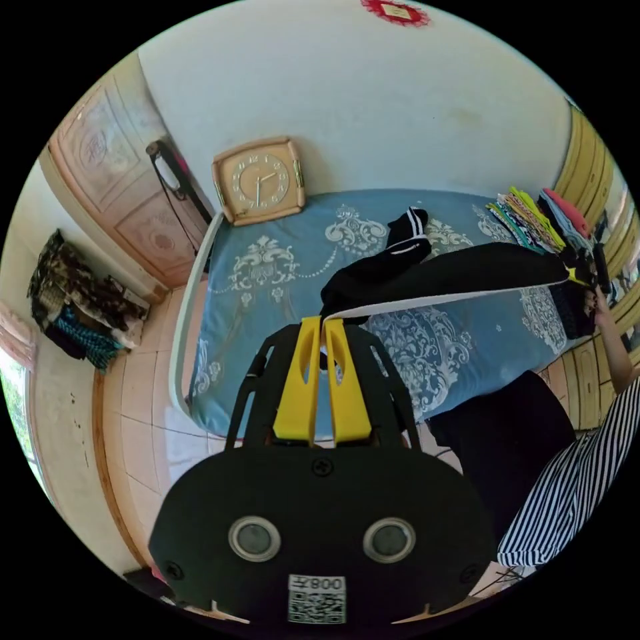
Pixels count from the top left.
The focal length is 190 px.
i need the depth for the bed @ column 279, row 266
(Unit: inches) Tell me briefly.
Maybe 25.5 inches.
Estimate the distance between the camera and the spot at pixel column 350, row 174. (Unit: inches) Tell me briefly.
Estimated at 28.8 inches.
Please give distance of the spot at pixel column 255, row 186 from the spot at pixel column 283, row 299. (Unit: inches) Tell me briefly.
Best guess: 22.6 inches.
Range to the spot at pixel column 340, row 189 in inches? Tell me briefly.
It's about 31.8 inches away.
